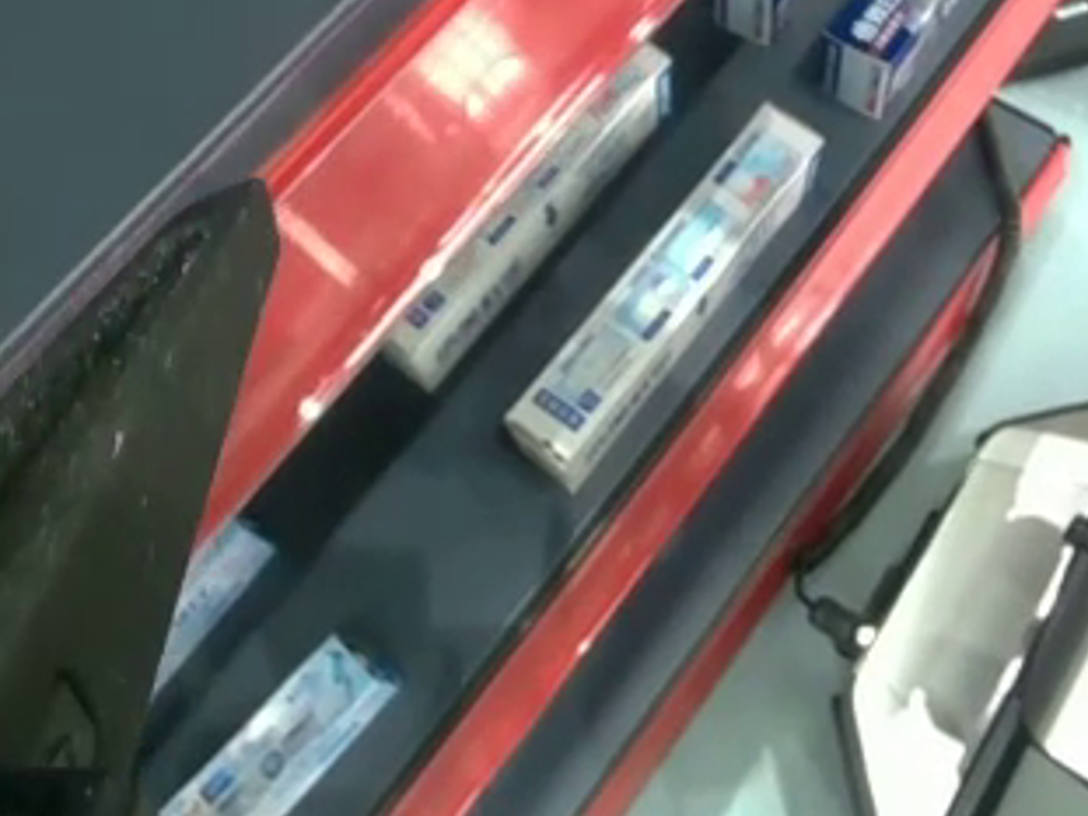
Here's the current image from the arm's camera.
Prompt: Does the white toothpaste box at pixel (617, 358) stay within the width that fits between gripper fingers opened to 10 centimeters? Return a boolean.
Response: true

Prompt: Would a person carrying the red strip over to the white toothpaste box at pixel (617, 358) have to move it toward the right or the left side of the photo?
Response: right

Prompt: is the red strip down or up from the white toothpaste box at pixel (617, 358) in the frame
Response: down

